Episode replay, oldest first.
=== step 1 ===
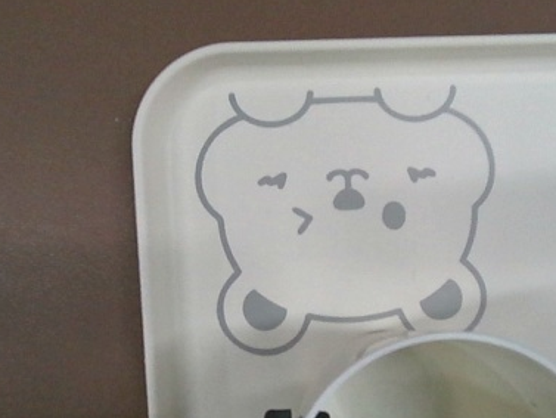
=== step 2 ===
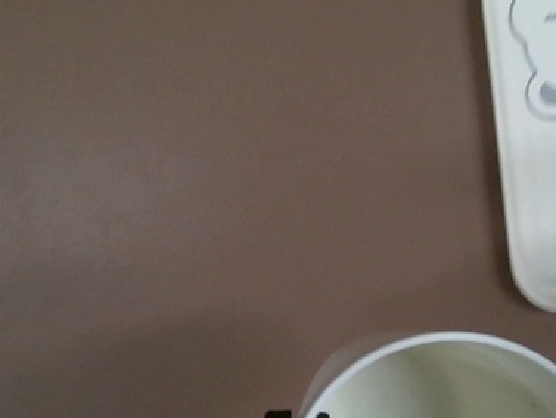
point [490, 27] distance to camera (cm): 33.5
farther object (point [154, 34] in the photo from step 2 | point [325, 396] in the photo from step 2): point [154, 34] in the photo from step 2
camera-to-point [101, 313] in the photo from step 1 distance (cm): 20.3
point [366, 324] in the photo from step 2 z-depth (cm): 35.6
